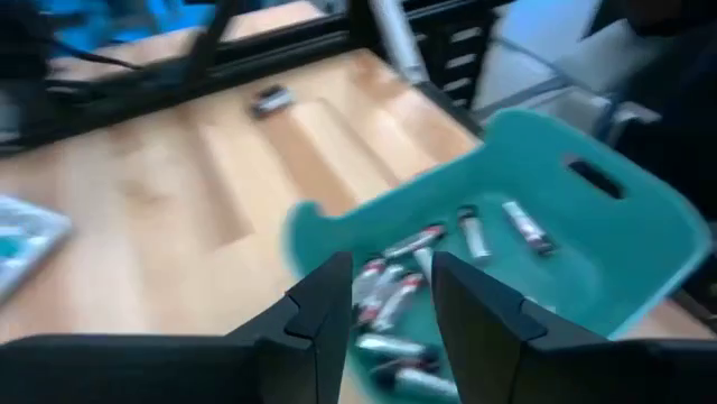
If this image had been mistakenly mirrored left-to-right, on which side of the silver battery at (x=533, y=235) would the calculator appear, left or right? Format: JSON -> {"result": "right"}
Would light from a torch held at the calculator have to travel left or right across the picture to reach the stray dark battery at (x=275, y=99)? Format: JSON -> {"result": "right"}
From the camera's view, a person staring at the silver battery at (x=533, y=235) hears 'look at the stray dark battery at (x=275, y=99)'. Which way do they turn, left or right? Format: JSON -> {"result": "left"}
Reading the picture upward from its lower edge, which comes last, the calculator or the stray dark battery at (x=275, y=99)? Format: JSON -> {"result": "the stray dark battery"}
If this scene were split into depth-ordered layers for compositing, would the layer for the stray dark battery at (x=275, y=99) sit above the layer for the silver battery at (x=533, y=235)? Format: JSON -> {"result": "no"}
